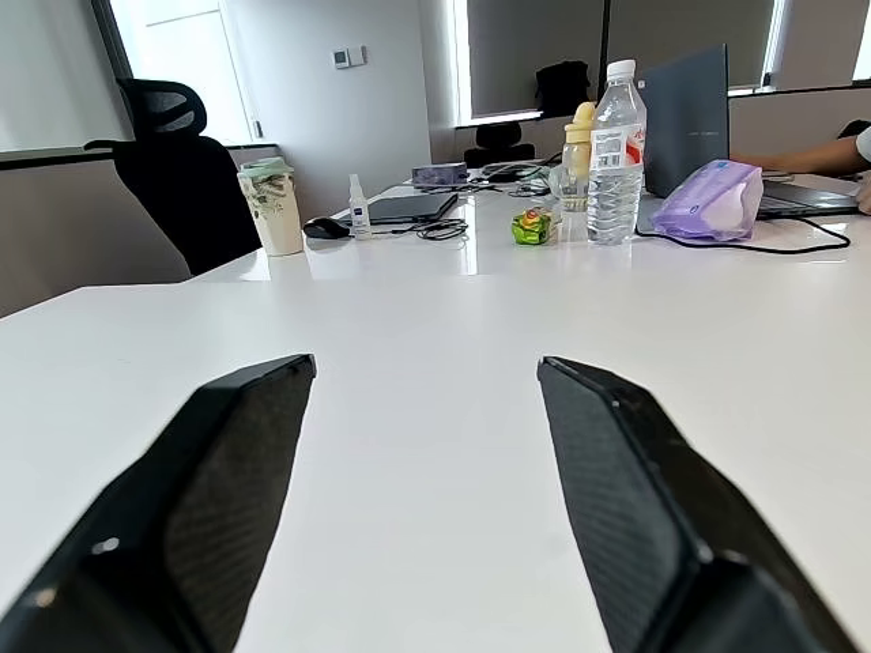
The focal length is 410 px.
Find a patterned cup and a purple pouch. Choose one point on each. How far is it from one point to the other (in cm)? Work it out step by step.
Patterned cup: at (274, 204), depth ≈ 69.9 cm
Purple pouch: at (704, 203), depth ≈ 53.8 cm
Offset in the image plane ≈ 62.7 cm
Depth offset = 69.9 - 53.8 = 16.1 cm
Distance = √(offset in the image plane² + depth offset²) = √(62.7² + 16.1²) = 64.7 cm
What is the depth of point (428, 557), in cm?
18.8
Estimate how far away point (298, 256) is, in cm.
75.6
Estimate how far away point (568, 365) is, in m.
0.088
